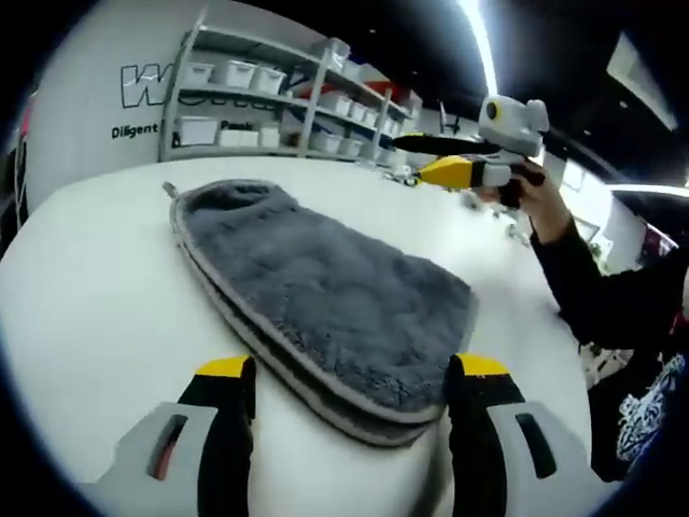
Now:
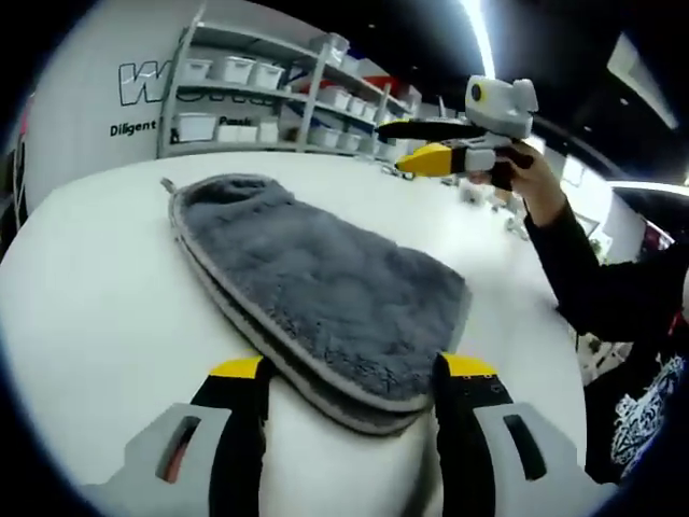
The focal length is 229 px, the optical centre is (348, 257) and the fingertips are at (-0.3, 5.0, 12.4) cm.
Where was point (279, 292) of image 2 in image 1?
[286, 302]
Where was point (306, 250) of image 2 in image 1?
[312, 258]
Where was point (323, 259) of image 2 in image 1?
[330, 266]
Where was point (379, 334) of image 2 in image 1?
[389, 343]
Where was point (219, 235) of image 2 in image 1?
[222, 242]
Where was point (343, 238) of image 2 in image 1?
[350, 246]
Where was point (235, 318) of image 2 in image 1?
[239, 328]
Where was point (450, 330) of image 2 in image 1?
[459, 338]
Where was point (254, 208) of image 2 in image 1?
[259, 214]
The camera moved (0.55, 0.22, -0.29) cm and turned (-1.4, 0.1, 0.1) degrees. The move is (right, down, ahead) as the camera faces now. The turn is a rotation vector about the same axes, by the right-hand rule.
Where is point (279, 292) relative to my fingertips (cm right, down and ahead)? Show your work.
In image 1: (286, 302)
Lens distortion: small
Corrected for the turn = (286, 302) rotated by (1.4, -0.1, -0.1) degrees = (286, 296)
Disparity in x = 286 - 279 = 7 px, too small to triangulate
Depth by eye ~ 14.2 cm
Right of the camera ~ -4.5 cm
Down from the camera ~ 2.2 cm
From the fingertips = (right, down, depth) - fingertips = (-4.5, 2.2, 14.2) - (-0.3, 5.0, 12.4) = (-4.2, -2.8, 1.8) cm
Between the fingers? no
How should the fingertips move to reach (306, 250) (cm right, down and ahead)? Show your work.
In image 1: (312, 258)
Lens distortion: small
Corrected for the turn = (312, 258) rotated by (1.4, -0.1, -0.1) degrees = (312, 252)
Disparity in x = 312 - 306 = 6 px, too small to triangulate
Depth by eye ~ 19.2 cm
Right of the camera = (x - centre x) * depth / focal length = (306 - 348) * 19.2 / 229 = -3.5 cm
Down from the camera = (y - centre y) * depth / focal length = (250 - 257) * 19.2 / 229 = -0.6 cm
From the fingertips = (right, down, depth) - fingertips = (-3.5, -0.6, 19.2) - (-0.3, 5.0, 12.4) = (-3.2, -5.6, 6.8) cm
Between the fingers? no
